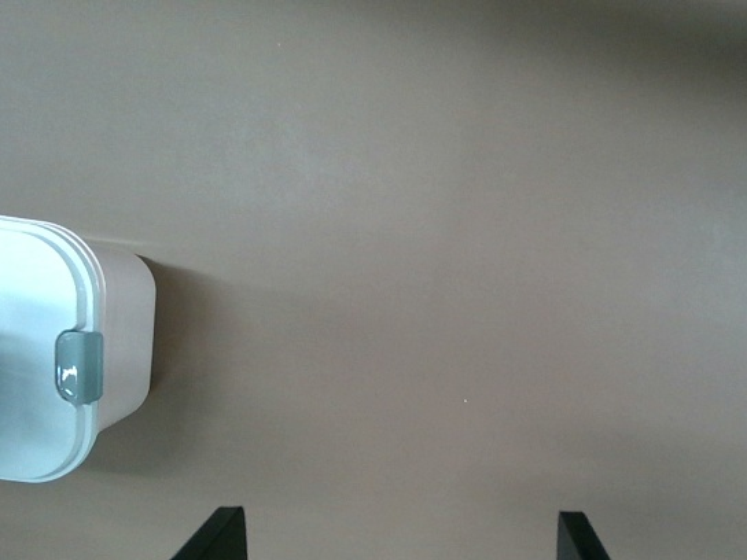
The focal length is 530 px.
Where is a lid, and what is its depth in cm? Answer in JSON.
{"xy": [50, 271], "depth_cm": 46.3}
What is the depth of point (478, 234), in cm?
59.6
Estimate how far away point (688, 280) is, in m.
0.59
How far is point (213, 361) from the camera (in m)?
0.62
